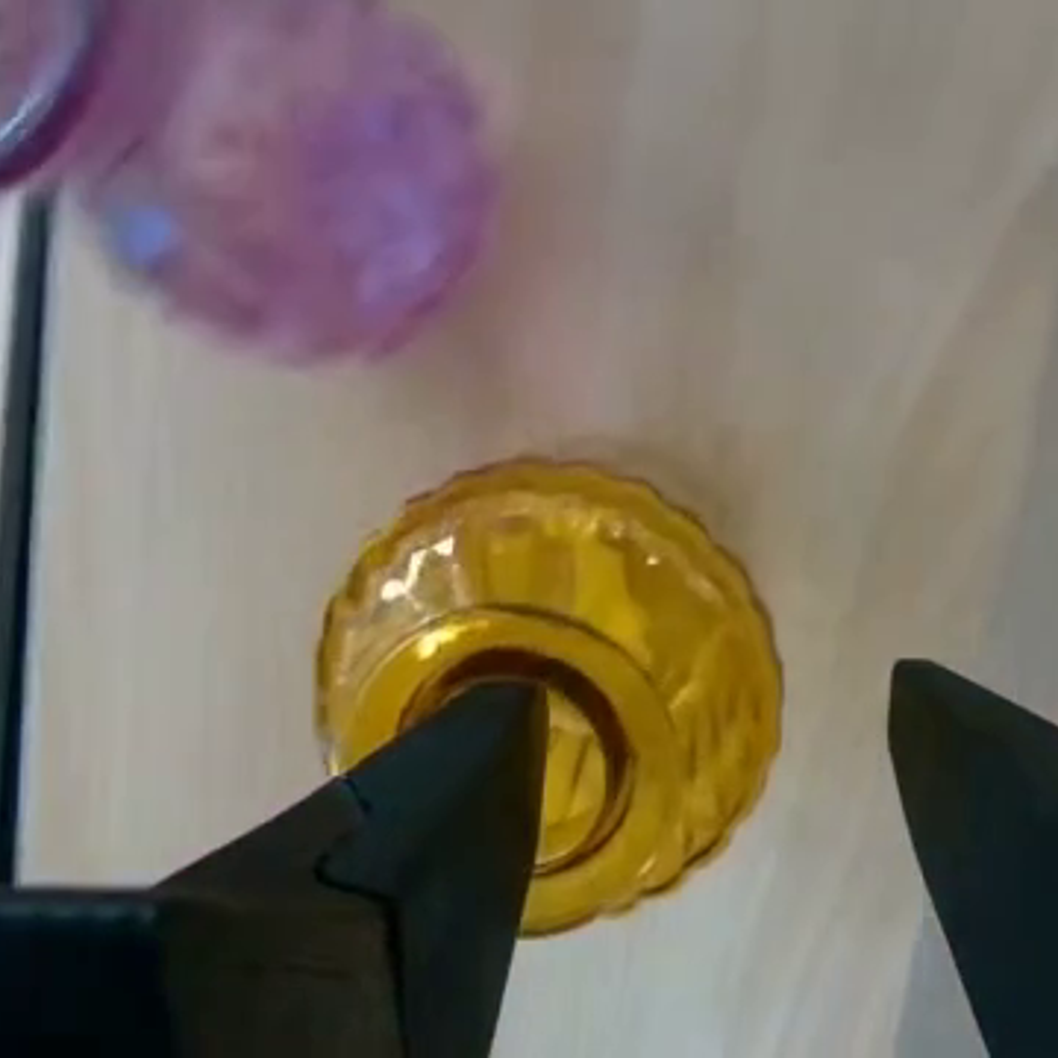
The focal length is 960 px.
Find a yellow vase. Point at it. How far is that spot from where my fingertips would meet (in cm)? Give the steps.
Where the fingertips would meet: pixel (734, 704), depth ≈ 11.0 cm
Yellow vase: pixel (539, 577), depth ≈ 11.6 cm
Forward = object depth - fingertip depth = 11.6 - 11.0 = 0.6 cm
Right of the fingertips ≈ -2.3 cm
Down from the fingertips ≈ -1.4 cm
Total distance = sqrt(forward^2 + right^2 + down^2) = sqrt(0.6^2 + (-2.3)^2 + (-1.4)^2) = 2.8 cm
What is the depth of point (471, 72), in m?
0.179
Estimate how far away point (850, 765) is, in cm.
19.4
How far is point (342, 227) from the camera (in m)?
0.131
